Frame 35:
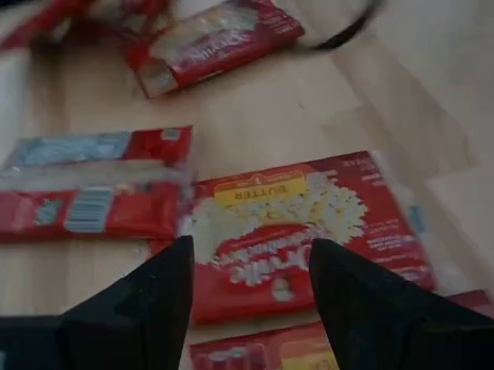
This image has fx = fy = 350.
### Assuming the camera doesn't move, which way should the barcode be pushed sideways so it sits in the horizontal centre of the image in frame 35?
right

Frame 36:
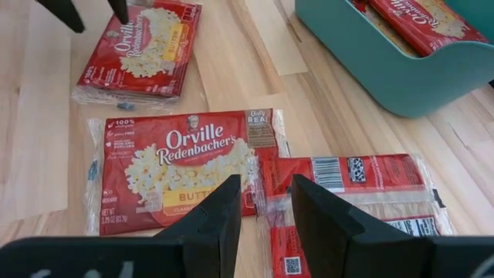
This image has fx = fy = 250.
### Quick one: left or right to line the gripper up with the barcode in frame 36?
right

